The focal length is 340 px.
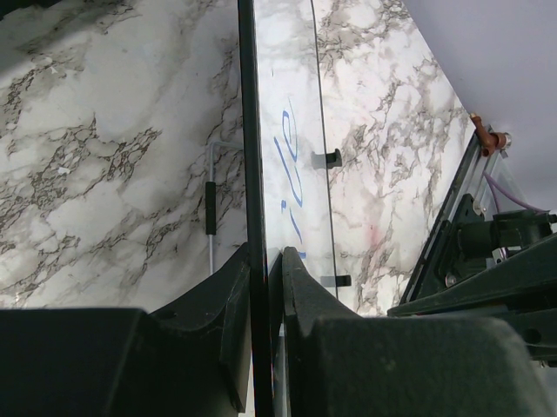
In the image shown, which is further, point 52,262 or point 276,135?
point 52,262

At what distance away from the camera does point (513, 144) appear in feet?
2.422

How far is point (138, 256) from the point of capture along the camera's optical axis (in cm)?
29.7

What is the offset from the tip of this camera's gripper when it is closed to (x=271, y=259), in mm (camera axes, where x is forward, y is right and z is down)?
(-27, 3, -2)

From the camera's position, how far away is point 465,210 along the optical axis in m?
0.621

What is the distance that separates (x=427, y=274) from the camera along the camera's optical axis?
527 millimetres

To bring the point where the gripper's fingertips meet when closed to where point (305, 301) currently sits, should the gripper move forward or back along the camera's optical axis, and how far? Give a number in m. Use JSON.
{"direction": "back", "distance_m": 0.063}

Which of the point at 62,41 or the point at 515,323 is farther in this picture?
the point at 62,41

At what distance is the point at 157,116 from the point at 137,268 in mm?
144

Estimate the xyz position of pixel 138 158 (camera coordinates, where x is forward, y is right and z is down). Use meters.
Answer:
(0.310, -0.130, -0.050)

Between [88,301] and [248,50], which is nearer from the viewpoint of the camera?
[248,50]

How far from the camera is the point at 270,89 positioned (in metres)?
0.145

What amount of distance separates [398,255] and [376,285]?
0.067 meters

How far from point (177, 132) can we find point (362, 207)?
26.6 cm

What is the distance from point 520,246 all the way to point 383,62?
35.6 centimetres

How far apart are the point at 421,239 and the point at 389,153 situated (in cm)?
14.7

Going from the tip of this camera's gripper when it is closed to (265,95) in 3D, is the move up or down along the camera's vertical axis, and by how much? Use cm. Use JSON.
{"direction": "up", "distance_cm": 6.6}

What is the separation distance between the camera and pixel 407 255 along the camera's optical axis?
0.515 metres

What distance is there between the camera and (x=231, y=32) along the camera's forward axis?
393 millimetres

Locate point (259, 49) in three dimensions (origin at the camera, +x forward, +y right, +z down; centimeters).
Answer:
(13.2, -0.8, -6.4)

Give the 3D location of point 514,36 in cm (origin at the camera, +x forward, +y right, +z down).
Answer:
(60.6, 42.1, -31.8)

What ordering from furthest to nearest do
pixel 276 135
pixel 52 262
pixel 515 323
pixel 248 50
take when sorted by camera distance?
pixel 52 262, pixel 515 323, pixel 276 135, pixel 248 50

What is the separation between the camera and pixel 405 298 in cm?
49.7

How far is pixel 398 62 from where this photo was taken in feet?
1.932

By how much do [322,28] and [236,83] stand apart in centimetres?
19.4

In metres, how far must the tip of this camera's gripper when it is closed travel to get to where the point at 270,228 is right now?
0.027

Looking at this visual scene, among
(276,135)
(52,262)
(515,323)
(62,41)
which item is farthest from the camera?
(62,41)
